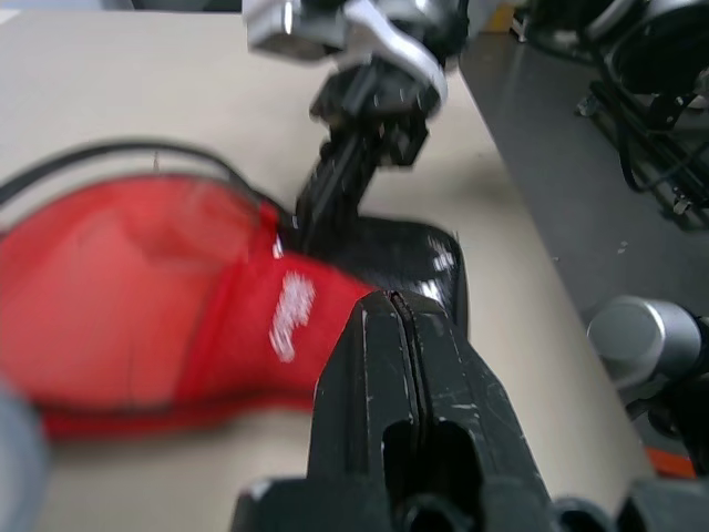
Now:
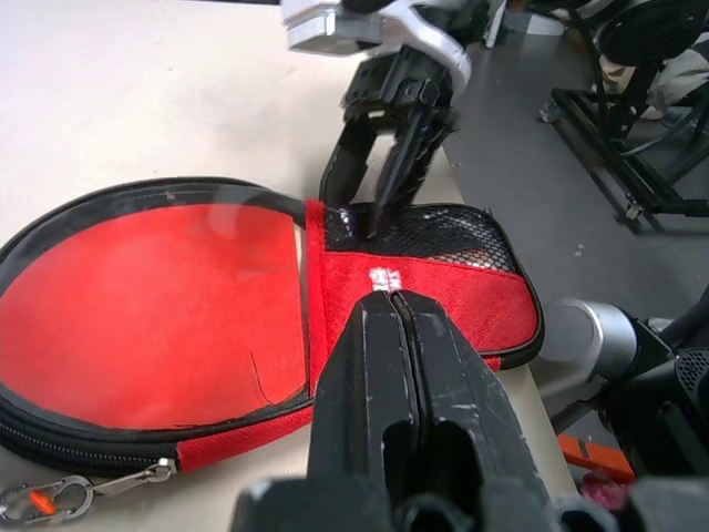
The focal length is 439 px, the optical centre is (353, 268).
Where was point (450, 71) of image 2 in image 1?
moved
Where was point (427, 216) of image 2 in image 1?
moved
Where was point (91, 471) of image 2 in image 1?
moved
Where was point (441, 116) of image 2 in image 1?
moved
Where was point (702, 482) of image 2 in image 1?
on the gripper
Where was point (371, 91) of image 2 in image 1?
moved
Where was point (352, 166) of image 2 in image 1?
moved
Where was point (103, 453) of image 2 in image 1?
moved
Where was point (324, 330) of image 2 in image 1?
hidden
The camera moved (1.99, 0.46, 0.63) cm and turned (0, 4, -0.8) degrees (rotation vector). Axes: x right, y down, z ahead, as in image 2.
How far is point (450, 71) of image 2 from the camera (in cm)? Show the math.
Same point in image 1: it moved, so can't triangulate
Estimated depth ≈ 22.9 cm
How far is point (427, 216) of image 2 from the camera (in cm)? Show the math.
Same point in image 1: it moved, so can't triangulate
Estimated depth ≈ 26.9 cm
